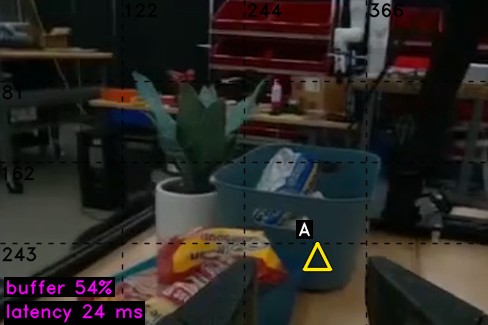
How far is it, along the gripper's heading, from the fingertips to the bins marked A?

359 mm from the fingertips.

